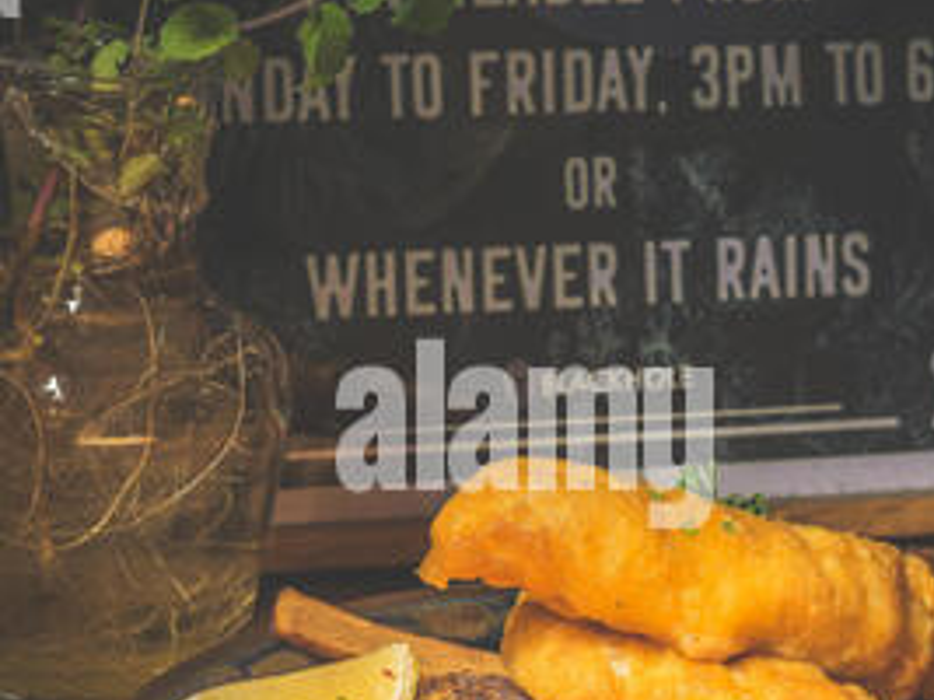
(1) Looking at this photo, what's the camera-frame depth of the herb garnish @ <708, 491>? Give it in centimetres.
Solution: 80.6 centimetres.
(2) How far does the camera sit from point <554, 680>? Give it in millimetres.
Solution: 761 millimetres.
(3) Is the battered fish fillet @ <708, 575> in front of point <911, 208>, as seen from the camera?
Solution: Yes.
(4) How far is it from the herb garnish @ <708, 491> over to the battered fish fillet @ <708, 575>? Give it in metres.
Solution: 0.059 metres.
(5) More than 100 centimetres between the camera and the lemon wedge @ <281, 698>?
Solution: No.
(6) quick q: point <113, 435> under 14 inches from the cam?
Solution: No.
